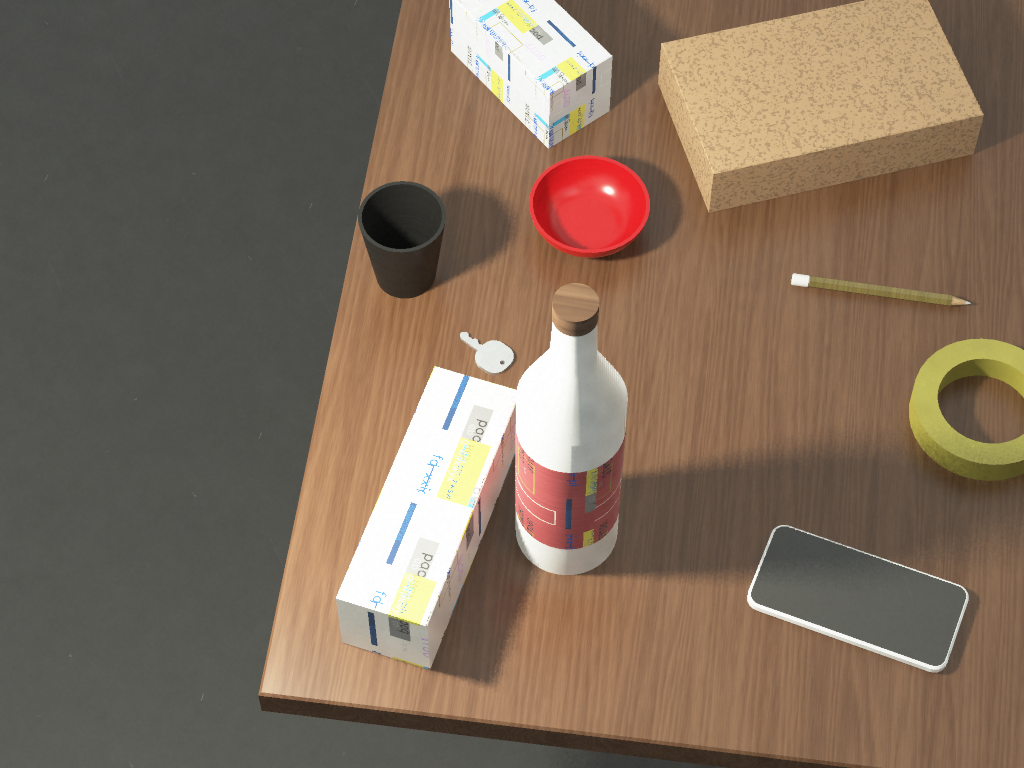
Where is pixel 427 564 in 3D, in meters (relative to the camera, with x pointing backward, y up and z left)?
(-1.655, -0.127, 0.060)

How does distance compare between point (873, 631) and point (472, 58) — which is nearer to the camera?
point (873, 631)

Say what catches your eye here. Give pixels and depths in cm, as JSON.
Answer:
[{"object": "box", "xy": [534, 62], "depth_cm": 189.9}, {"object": "pencil", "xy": [876, 290], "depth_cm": 185.6}]

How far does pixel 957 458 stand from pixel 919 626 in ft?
0.458

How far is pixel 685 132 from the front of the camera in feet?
6.309

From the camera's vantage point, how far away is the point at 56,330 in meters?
2.648

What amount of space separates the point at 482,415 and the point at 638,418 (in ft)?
0.474

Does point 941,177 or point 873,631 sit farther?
point 941,177

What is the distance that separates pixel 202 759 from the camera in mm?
2370

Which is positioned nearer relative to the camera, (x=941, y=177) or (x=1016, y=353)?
(x=1016, y=353)

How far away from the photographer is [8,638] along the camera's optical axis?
2443mm

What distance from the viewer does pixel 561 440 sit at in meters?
1.572

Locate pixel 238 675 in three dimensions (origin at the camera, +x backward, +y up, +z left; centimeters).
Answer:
(-242.0, -30.0, 28.2)

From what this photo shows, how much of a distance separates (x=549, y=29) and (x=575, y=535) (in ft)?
1.521

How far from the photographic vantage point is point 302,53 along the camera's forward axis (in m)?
2.865

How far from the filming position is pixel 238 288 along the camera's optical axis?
8.789 ft

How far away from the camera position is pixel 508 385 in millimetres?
1819

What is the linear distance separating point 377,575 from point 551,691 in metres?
0.153
